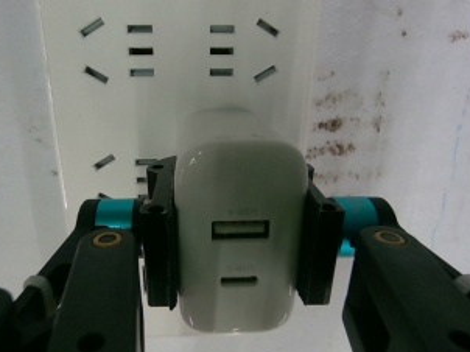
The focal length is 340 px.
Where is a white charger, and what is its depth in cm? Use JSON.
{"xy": [242, 170], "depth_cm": 7.8}
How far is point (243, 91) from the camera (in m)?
0.111
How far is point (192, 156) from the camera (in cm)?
7.8
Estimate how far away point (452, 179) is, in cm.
15.8
